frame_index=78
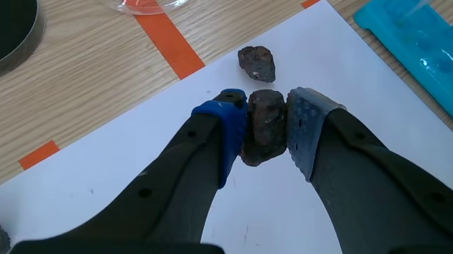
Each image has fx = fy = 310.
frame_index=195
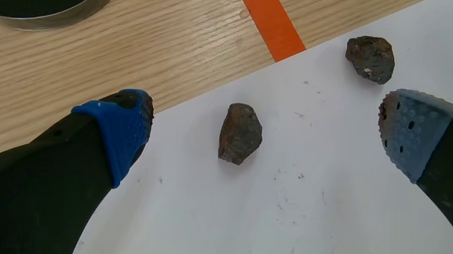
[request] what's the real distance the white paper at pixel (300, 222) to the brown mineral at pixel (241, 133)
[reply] Roughly 5.4 cm
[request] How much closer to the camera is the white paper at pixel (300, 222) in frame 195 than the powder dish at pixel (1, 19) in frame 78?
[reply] 4.8 cm
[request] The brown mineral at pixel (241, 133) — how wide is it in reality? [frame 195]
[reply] Roughly 2.0 cm
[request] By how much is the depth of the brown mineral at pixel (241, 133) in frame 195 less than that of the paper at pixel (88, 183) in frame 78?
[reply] 3.7 cm
